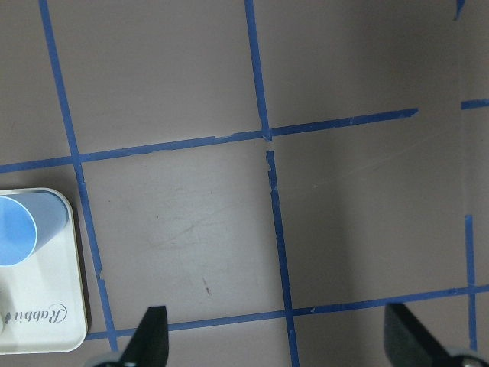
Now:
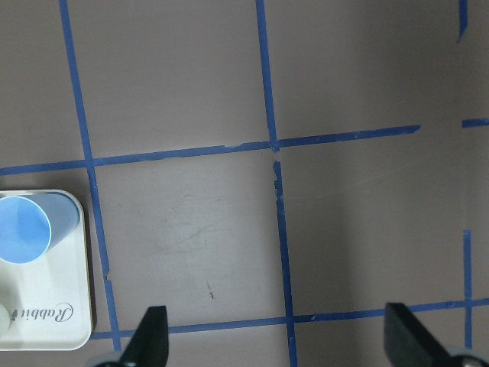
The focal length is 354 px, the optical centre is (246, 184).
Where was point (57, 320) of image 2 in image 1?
[51, 322]
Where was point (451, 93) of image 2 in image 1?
[448, 74]
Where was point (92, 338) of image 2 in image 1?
[88, 338]
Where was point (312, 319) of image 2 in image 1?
[312, 312]
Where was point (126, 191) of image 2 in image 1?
[115, 187]
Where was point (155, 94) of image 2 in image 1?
[141, 85]
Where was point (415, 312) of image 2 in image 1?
[417, 301]
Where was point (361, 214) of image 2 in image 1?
[359, 202]
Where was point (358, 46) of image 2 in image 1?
[351, 27]
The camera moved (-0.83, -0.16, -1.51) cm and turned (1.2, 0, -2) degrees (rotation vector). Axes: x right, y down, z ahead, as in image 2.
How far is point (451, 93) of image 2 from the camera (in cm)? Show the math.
Match in image 1: (448, 74)
Lens distortion: small
Corrected for the turn = (448, 74) rotated by (-1.2, 0, 2) degrees = (450, 89)
Parallax in y = 89 - 93 = -4 px, too small to triangulate
Depth by eye ≈ 44.0 cm
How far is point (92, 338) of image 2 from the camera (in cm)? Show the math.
Match in image 1: (88, 338)
Lens distortion: small
Corrected for the turn = (88, 338) rotated by (-1.2, 0, 2) degrees = (81, 341)
Parallax in x = 81 - 92 = -11 px
Pixels from centre = 81 - 246 = -165 px
Depth = (focal length · move right - pixels from centre · move ahead) / parallax = (354 · (-0.83) - (-165) · (-1.51)) / (-11) = (-293.82 - 249.15) / (-11) = -542.97 / (-11) = 49.4 cm
